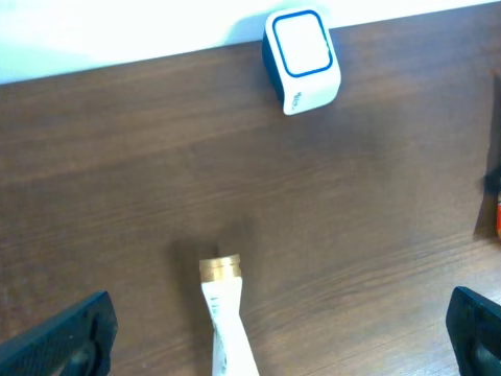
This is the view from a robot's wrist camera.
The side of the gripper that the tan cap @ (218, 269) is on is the left.
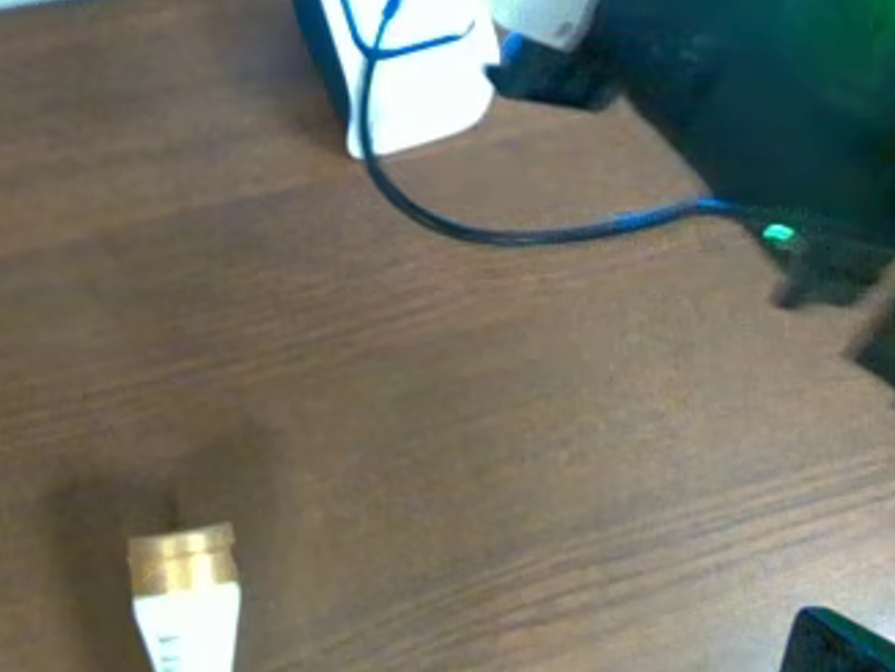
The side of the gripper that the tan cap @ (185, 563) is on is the left.
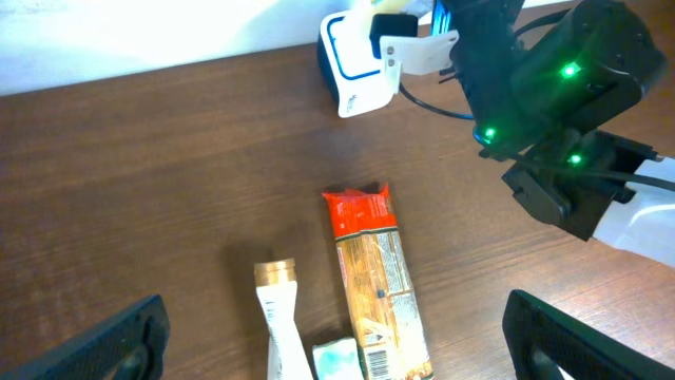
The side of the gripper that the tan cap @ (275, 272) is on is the left.
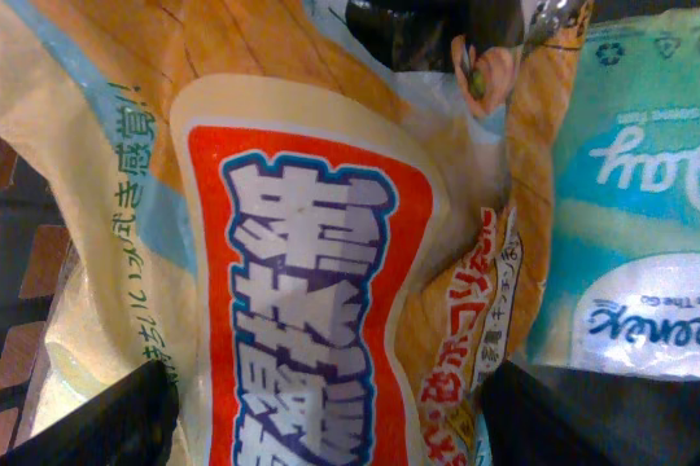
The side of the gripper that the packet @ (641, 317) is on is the right.
